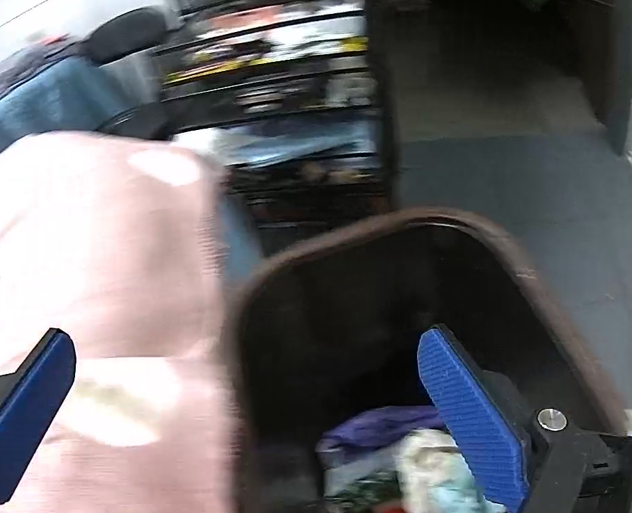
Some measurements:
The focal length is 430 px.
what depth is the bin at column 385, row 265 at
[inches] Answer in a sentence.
It's roughly 13.2 in from the lens.

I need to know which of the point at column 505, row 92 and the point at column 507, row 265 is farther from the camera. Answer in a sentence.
The point at column 505, row 92 is the farther one.

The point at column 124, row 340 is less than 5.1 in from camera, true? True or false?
false

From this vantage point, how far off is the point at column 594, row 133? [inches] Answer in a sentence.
The depth is 54.1 in.

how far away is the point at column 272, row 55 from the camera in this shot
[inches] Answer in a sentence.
The point at column 272, row 55 sits about 22.3 in away.

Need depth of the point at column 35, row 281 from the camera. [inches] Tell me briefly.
About 9.9 in from the camera.

